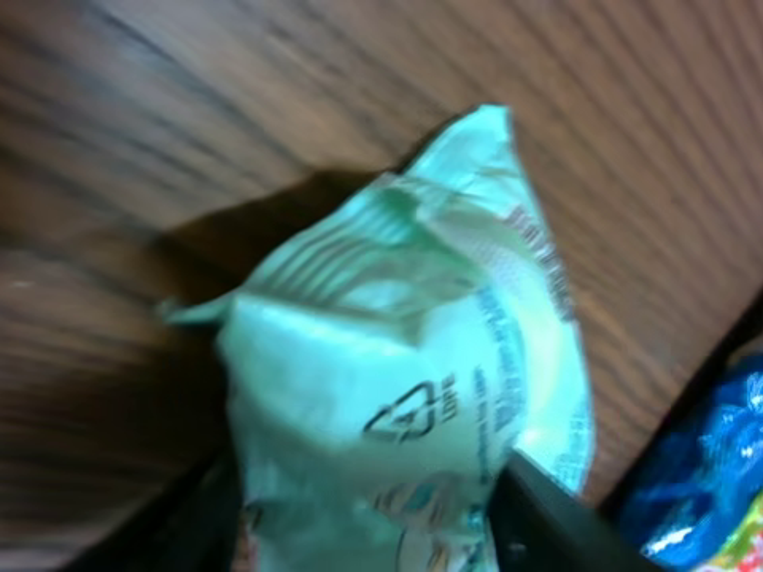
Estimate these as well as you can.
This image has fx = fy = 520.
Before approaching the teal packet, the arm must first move 0.6 cm right and 3.3 cm up.
